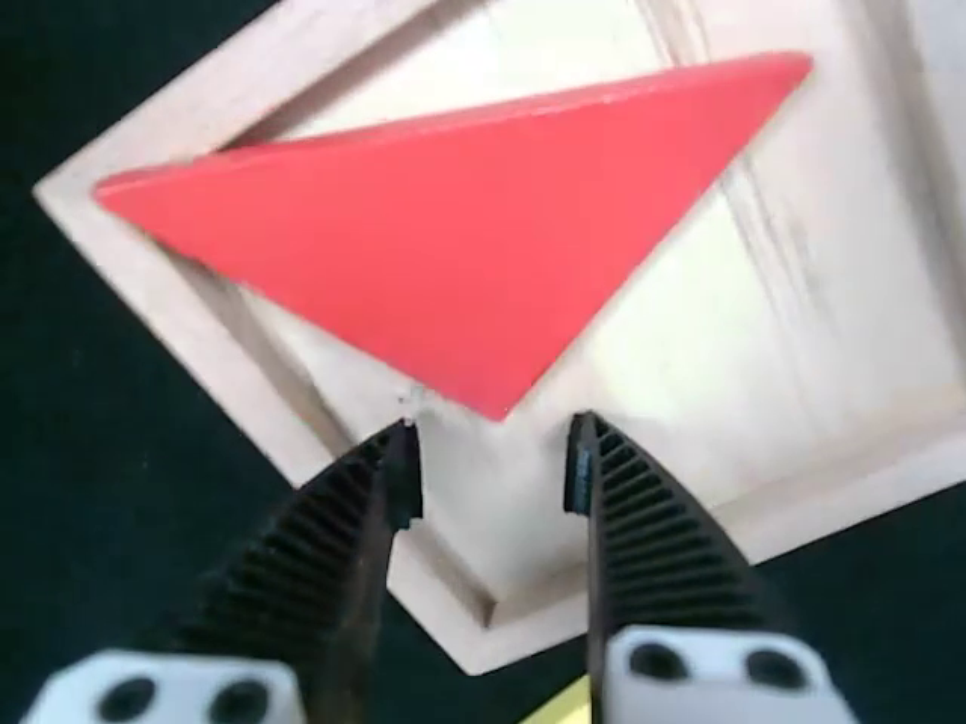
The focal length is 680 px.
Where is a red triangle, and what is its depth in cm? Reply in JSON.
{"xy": [458, 242], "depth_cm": 10.8}
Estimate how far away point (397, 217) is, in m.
0.11
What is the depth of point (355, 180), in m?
0.10
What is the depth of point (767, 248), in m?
0.11
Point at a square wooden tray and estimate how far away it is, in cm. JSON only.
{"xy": [779, 353], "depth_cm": 11.9}
